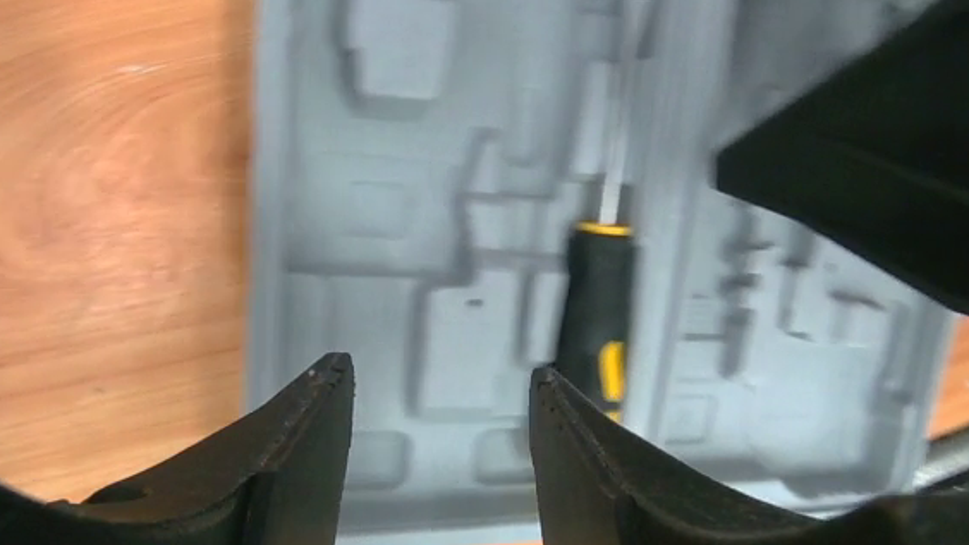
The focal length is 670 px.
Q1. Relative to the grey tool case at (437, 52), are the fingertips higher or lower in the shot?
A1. The fingertips are lower in the shot.

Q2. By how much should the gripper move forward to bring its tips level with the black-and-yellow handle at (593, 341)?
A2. Around 38 millimeters to go.

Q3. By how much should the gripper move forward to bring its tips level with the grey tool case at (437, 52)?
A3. Around 84 millimeters to go.

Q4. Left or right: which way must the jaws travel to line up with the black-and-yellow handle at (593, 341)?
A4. The black-and-yellow handle at (593, 341)? right.

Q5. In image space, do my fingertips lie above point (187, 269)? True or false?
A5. False.

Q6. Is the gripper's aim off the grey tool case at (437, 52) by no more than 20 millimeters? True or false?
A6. false

